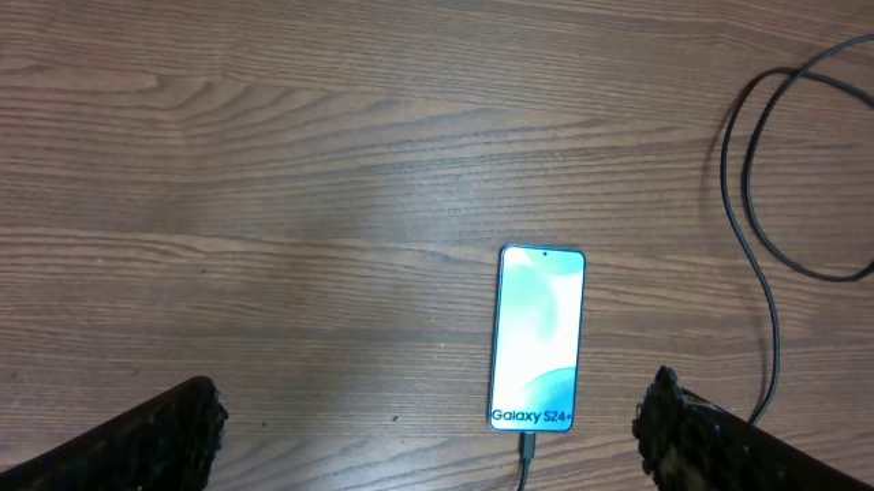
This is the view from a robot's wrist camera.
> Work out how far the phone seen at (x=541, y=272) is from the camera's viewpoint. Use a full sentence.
The z-distance from the camera to the phone seen at (x=541, y=272) is 0.378 m.
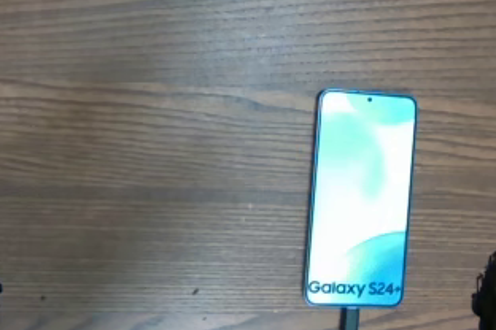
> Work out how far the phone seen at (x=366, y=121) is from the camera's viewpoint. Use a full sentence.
The z-distance from the camera to the phone seen at (x=366, y=121) is 0.377 m.
